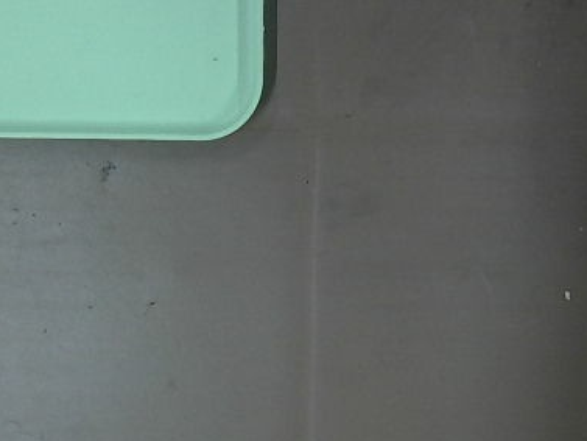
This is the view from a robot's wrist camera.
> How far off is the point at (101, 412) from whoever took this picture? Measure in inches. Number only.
17.4
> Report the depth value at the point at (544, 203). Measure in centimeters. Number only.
43.3
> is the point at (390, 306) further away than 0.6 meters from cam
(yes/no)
no
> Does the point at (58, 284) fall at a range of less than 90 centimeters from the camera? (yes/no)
yes
